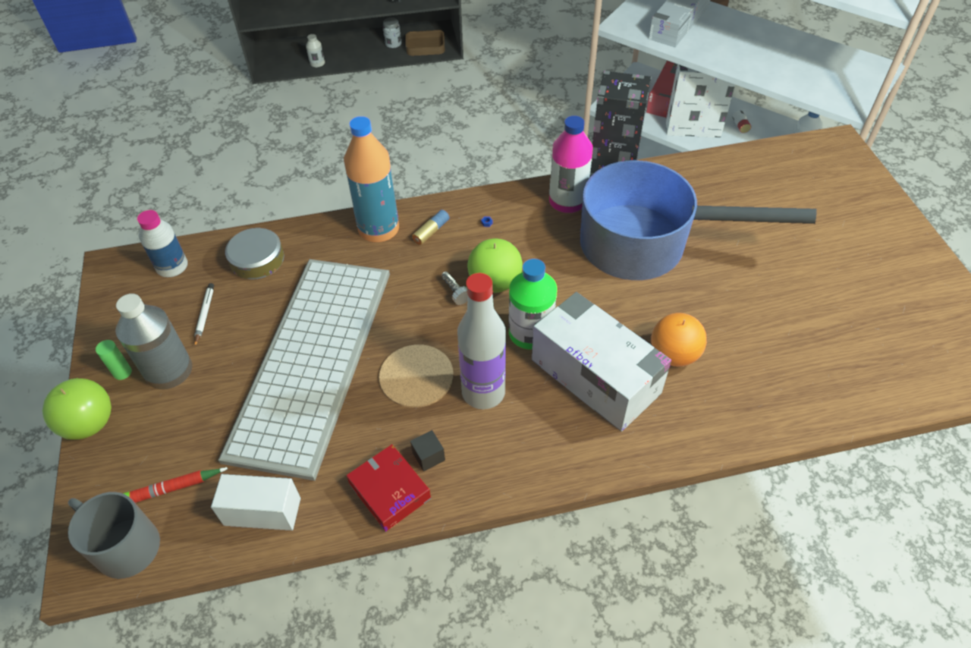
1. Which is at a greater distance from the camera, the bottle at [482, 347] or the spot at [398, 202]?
Of the bottle at [482, 347] and the spot at [398, 202], the one with the larger depth is the spot at [398, 202].
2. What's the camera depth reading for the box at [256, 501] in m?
The box at [256, 501] has a depth from the camera of 0.938 metres.
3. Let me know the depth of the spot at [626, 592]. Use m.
The distance from the camera to the spot at [626, 592] comes out to 1.713 metres.
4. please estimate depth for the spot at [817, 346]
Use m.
Relative to the camera, the spot at [817, 346] sits at a depth of 1.130 metres.
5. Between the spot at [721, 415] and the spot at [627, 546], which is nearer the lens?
Of the spot at [721, 415] and the spot at [627, 546], the one nearer the lens is the spot at [721, 415].
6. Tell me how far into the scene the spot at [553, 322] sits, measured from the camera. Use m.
In this image, the depth of the spot at [553, 322] is roughly 1.061 metres.
